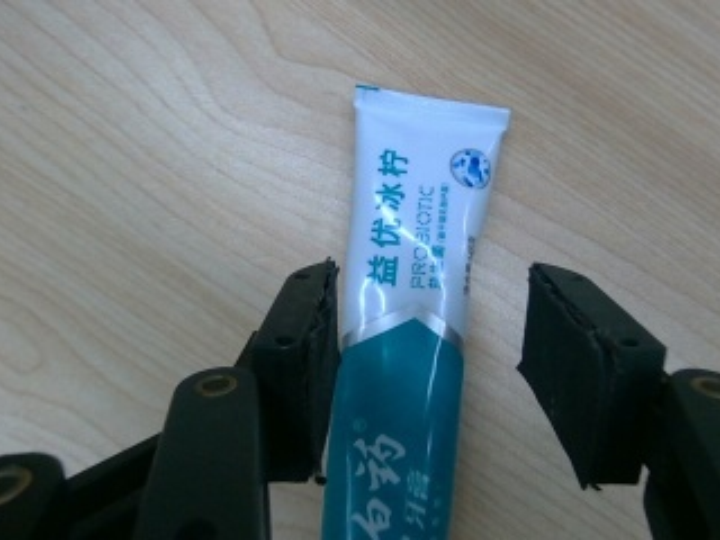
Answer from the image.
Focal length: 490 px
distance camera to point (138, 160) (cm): 15.4
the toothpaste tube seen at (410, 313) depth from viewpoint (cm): 12.7
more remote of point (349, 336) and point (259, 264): point (259, 264)
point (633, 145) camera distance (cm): 14.8
